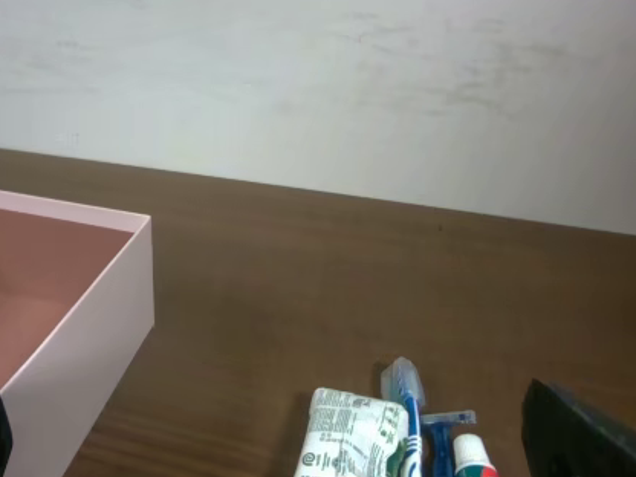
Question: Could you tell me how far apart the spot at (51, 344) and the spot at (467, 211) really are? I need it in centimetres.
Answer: 53 cm

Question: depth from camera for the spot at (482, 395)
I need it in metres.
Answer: 0.36 m

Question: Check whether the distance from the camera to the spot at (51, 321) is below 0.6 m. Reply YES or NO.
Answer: YES

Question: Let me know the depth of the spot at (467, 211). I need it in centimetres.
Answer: 64 cm

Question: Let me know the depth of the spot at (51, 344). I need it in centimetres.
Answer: 22 cm

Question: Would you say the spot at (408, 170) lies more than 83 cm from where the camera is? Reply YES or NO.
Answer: NO

